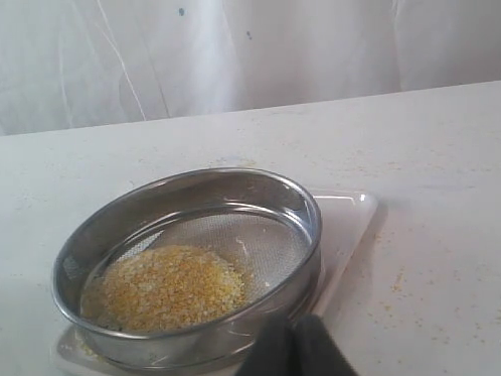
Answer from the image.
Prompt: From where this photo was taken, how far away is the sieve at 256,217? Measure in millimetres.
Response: about 469 millimetres

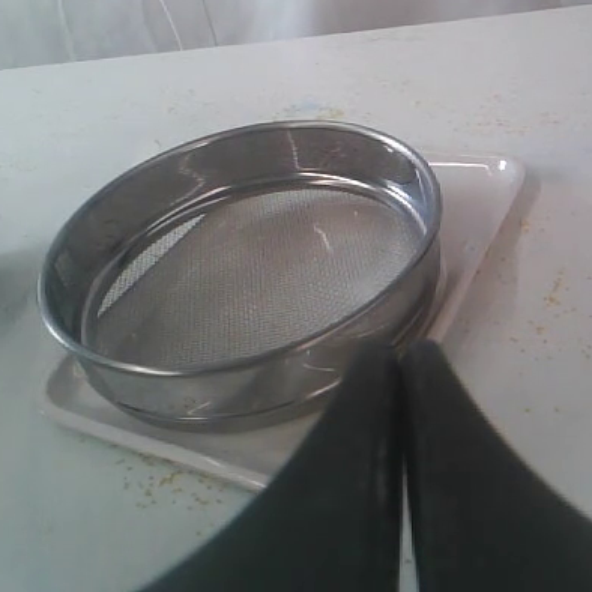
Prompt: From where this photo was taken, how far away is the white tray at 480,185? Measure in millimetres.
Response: about 465 millimetres

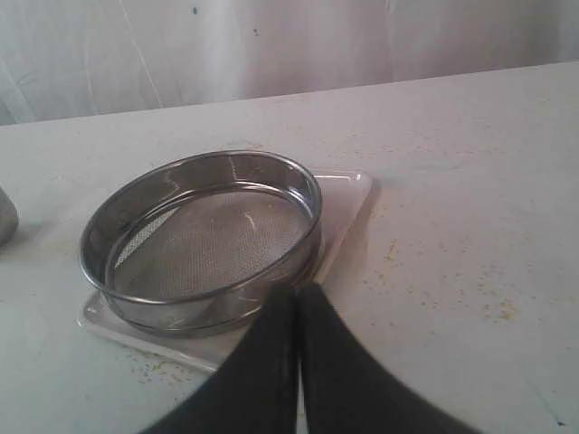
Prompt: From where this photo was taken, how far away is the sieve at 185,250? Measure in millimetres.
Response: about 424 millimetres

